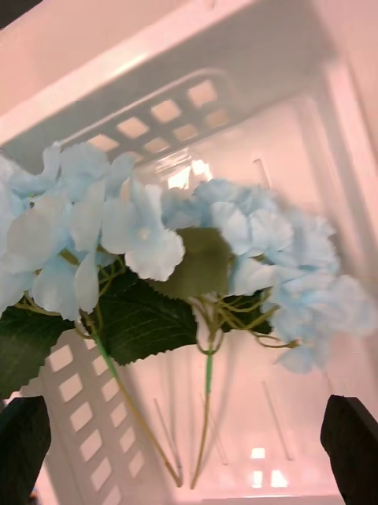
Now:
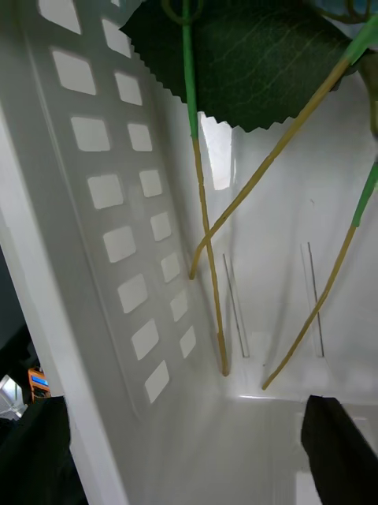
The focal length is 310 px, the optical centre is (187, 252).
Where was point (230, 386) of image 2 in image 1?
[173, 491]
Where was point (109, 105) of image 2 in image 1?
[71, 332]
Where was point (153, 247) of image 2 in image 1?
[105, 407]
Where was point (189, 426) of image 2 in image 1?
out of view
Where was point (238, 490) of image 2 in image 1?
out of view
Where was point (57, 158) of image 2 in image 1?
[42, 384]
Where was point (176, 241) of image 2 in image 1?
[123, 394]
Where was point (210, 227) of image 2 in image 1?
hidden
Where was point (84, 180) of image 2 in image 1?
[58, 388]
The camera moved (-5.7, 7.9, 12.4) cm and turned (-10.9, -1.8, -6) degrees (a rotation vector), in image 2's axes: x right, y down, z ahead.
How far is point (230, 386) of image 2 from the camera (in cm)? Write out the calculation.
Match in image 1: (173, 491)
Lens distortion: small
Without the rotation = (173, 491) rotated by (10.9, 1.8, 6) degrees = (165, 406)
Shift in x = 165 - 230 = -65 px
Pixels from centre = 165 - 187 = -22 px
Depth = (focal length × move right - pixels from centre × move ahead) / shift = (310 × (-5.7) - (-22) × 12.4) / (-65) = (-1767 - (-272.8)) / (-65) = -1494.2 / (-65) = 23.0 cm
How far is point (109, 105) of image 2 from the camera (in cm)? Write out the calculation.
Match in image 1: (71, 332)
Lens distortion: small
Without the rotation = (71, 332) rotated by (10.9, 1.8, 6) degrees = (80, 259)
Shift in y = 259 - 105 = 154 px
Pixels from centre = 259 - 252 = 7 px
Depth = (focal length × move down - pixels from centre × move ahead) / shift = (310 × 7.9 - 7 × 12.4) / 154 = (2449 - 86.8) / 154 = 2362.2 / 154 = 15.3 cm
